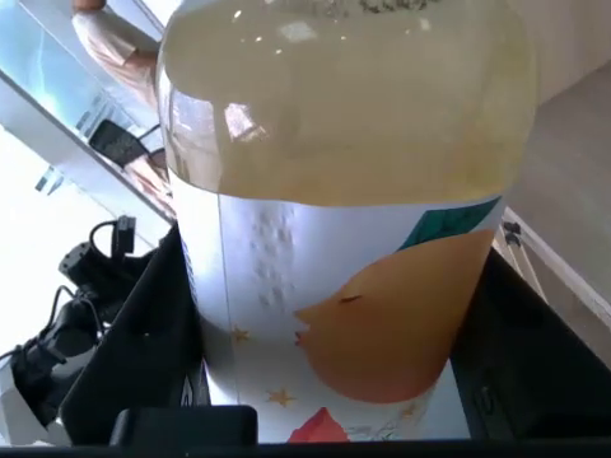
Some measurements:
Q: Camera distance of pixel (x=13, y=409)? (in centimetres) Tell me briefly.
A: 55.3 cm, roughly.
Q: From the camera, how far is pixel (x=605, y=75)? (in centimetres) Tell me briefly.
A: 71.1 cm or so.
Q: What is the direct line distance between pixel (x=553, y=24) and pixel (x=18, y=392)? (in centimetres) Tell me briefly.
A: Around 96.3 cm, point to point.
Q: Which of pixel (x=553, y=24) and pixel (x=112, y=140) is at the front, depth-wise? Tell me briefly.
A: Looks like pixel (x=553, y=24).
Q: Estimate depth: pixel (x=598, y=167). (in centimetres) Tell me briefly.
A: Roughly 61.9 cm.
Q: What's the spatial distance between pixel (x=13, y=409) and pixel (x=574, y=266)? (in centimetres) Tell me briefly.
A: ~78.2 cm
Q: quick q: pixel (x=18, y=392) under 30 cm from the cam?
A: No.
